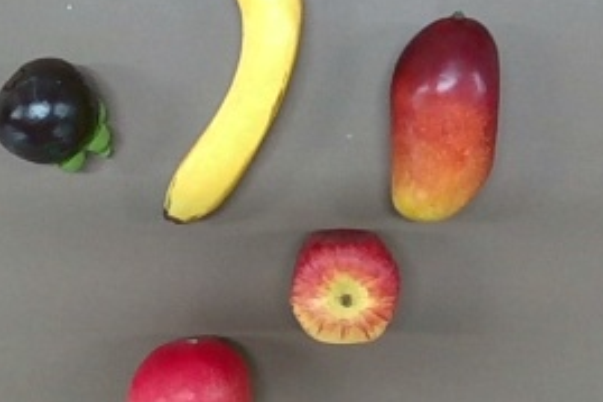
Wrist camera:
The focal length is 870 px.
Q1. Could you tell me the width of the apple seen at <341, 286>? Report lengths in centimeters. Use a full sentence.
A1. A gripper closing on the apple seen at <341, 286> needs an opening of about 6.2 cm.

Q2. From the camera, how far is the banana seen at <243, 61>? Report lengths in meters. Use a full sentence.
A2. The range from the camera to the banana seen at <243, 61> is 0.505 m.

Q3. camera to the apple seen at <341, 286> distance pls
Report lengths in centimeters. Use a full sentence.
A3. The apple seen at <341, 286> appears at a camera distance of 49.8 cm.

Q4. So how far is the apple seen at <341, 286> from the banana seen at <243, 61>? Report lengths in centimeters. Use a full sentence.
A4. The apple seen at <341, 286> and the banana seen at <243, 61> sit about 14.1 cm from each other.

